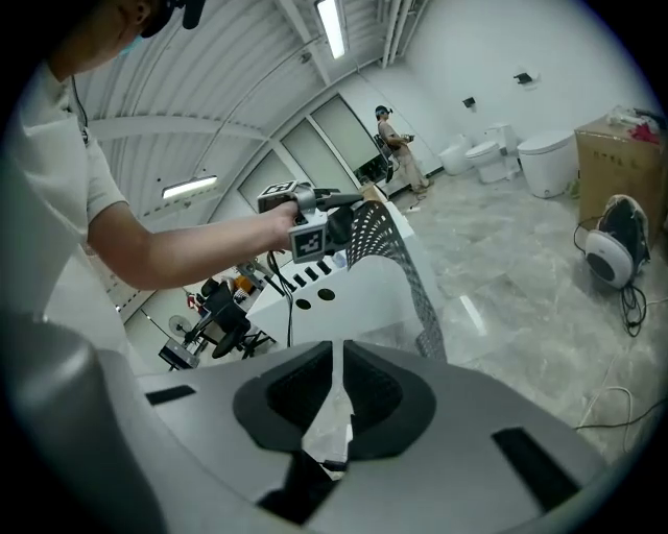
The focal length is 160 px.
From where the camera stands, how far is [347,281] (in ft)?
2.781

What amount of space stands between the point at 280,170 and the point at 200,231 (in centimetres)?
407.2

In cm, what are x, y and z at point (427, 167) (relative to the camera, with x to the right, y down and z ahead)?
(188.8, -209.2, 272.4)

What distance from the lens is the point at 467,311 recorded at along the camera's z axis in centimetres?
73.9

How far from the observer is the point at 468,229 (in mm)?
1170

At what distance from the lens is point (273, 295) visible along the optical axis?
1.201m

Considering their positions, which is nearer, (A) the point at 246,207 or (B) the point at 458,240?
(B) the point at 458,240

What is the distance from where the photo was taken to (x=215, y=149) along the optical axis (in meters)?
2.090

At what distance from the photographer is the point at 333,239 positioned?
10.36 inches

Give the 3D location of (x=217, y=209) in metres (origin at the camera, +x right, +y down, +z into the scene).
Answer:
(-3.624, -1.759, 3.961)

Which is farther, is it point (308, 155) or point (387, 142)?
point (308, 155)

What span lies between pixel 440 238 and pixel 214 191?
16.217 ft

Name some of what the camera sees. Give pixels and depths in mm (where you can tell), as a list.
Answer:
- mat (402, 262)
- bathtub (350, 287): 869 mm

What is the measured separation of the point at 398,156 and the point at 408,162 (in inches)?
7.64

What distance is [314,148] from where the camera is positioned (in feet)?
9.933

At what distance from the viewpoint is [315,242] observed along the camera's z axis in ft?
0.733

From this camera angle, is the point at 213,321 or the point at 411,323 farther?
the point at 213,321

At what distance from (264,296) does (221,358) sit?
7.950 feet
